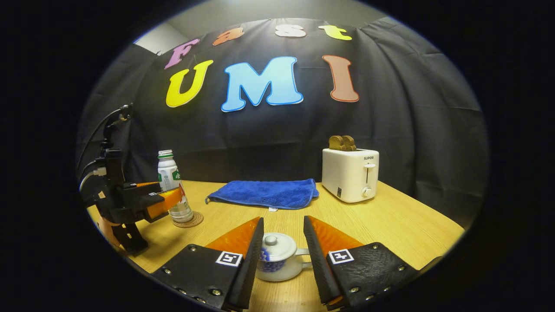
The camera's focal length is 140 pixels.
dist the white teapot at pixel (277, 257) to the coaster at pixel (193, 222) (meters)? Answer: They're about 0.270 m apart.
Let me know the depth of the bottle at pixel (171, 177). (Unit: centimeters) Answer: Roughly 23.4 cm.
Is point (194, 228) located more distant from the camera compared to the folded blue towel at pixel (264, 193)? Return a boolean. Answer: false
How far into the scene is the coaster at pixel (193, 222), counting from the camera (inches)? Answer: Around 10.4 in.
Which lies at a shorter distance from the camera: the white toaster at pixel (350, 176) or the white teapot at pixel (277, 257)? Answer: The white teapot is closest.
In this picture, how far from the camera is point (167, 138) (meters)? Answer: That's 0.603 m.
